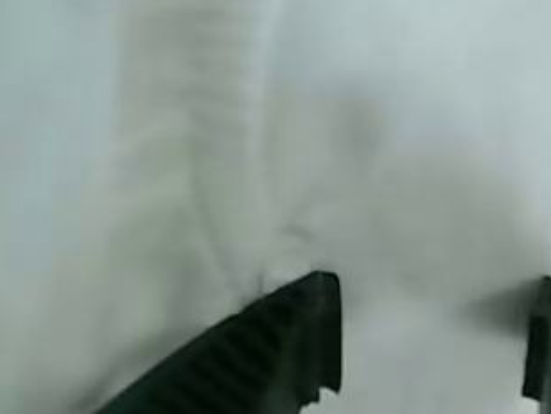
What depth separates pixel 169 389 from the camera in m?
0.104

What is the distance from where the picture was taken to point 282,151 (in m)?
0.113

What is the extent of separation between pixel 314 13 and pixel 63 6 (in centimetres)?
3.4

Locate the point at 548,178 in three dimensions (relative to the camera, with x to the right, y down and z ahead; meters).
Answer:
(0.038, -0.004, 0.110)

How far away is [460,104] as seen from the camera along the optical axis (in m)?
0.108

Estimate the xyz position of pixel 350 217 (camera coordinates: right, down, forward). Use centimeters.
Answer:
(1.1, 0.2, 11.4)

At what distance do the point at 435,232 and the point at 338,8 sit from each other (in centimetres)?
3.4

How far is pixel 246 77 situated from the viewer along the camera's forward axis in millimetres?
110

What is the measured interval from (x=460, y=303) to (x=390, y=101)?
0.032 m

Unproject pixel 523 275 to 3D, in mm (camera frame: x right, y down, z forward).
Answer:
(36, 10, 115)

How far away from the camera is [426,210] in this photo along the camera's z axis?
11.3cm

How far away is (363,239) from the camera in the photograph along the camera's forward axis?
115mm

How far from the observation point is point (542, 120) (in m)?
0.108

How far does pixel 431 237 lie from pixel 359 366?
0.023 meters

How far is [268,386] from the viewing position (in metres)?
0.104

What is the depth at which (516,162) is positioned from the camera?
110mm

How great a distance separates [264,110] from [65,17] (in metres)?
0.030
